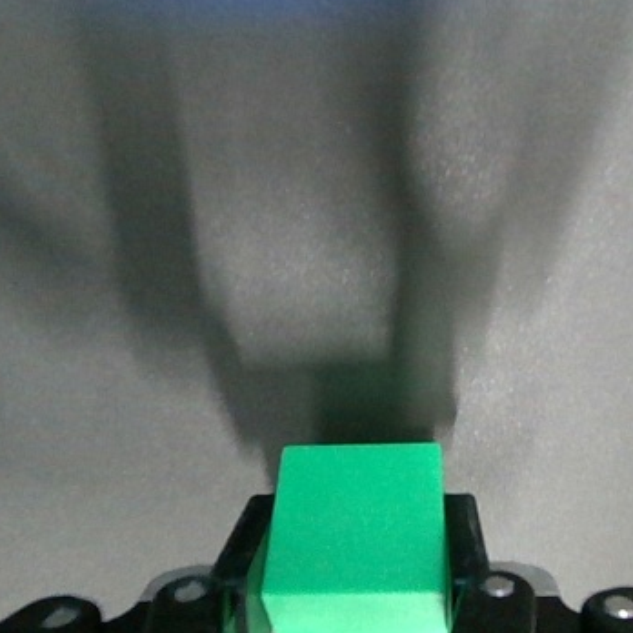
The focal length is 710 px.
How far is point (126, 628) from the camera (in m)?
0.116
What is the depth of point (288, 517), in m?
0.138
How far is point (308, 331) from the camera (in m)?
0.146
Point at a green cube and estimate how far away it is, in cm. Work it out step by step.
Position in the image: (355, 564)
Opposite edges: (268, 558), (446, 558)
Span in the image = 446 - 268 = 178 px
True span: about 3.3 cm
Depth = focal length * true span / span in the image = 710 * 3.3 / 178 = 13.2 cm
